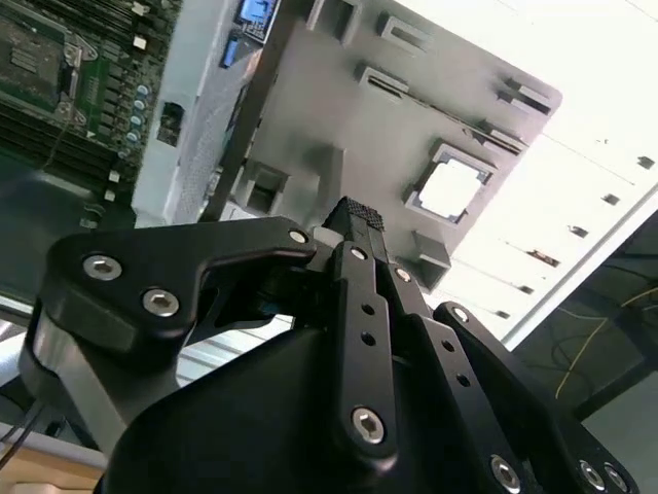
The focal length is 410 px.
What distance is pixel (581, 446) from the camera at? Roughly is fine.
9 centimeters.
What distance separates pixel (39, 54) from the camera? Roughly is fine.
Estimated at 31 centimeters.
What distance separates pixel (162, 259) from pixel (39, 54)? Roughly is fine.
The distance is about 33 centimeters.
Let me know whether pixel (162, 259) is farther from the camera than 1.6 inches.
Yep
